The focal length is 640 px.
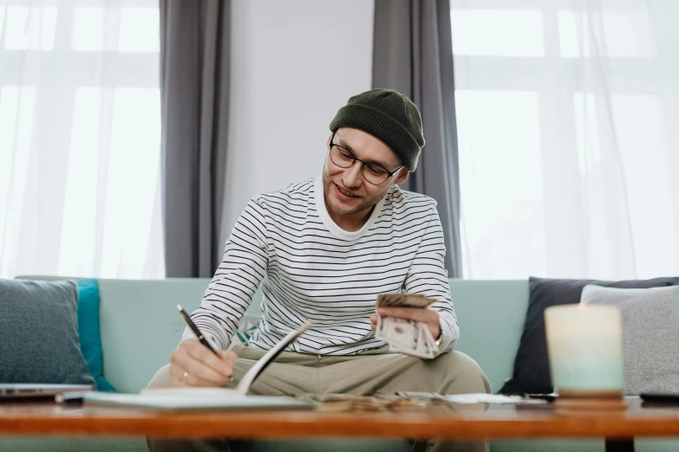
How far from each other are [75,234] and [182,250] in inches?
22.8

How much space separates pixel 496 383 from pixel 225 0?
6.96ft

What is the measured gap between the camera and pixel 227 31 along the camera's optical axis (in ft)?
9.95

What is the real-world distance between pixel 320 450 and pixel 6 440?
2.65 feet

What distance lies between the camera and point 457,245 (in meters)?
2.89

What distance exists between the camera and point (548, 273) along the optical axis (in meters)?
2.99

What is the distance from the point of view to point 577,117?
3.09 metres

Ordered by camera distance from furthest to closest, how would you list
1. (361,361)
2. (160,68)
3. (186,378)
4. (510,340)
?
(160,68)
(510,340)
(361,361)
(186,378)

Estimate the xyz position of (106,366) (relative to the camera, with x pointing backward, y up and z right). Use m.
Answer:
(-2.22, -0.49, -0.81)

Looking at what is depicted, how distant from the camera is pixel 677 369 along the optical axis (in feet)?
6.25

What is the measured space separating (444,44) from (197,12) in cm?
119

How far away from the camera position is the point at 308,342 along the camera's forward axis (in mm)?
1666

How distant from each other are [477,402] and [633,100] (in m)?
2.64

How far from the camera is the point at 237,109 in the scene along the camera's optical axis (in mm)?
3061

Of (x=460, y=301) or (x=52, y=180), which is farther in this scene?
(x=52, y=180)

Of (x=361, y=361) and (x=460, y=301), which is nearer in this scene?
(x=361, y=361)

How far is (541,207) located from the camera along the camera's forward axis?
3.06 metres

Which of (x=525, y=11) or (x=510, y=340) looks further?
(x=525, y=11)

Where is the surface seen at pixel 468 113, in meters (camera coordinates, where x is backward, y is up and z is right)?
(-3.11, 0.55, 0.63)

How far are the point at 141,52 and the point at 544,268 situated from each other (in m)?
2.21

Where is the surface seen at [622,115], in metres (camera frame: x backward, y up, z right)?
(-3.12, 0.54, 1.38)

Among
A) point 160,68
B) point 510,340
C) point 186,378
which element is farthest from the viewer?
point 160,68

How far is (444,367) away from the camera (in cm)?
132
